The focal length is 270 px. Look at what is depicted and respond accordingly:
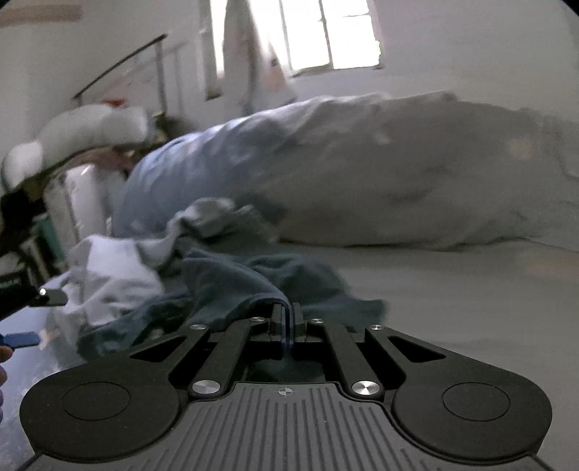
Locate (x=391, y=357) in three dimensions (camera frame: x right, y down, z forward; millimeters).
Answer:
(29, 31, 68)

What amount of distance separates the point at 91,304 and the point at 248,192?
37.1 centimetres

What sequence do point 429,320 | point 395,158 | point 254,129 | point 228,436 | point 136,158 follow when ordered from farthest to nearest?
1. point 136,158
2. point 254,129
3. point 395,158
4. point 429,320
5. point 228,436

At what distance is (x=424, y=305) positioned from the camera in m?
0.328

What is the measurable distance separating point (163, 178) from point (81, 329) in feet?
1.604

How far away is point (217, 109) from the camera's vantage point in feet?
4.078

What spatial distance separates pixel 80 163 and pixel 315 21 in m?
1.227

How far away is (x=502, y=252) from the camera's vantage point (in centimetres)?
41.1

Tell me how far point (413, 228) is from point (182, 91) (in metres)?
1.402

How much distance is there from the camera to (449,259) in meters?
0.422

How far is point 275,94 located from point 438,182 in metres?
0.867

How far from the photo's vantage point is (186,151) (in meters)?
0.667

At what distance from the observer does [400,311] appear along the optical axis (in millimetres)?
327

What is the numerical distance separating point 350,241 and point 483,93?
0.961 metres

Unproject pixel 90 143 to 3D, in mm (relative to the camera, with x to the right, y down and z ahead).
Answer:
(-836, -435, 867)

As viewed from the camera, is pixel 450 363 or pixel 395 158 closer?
pixel 450 363

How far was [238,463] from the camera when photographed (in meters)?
0.035

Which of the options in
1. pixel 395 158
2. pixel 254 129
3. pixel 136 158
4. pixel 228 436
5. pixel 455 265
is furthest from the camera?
pixel 136 158

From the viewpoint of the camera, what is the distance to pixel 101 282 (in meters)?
0.342

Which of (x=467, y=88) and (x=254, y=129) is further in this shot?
(x=467, y=88)

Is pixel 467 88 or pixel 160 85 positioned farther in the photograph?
pixel 160 85

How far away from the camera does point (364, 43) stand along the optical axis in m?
0.943

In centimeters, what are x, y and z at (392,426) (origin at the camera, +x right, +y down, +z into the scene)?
(2.2, 3.7, 4.4)
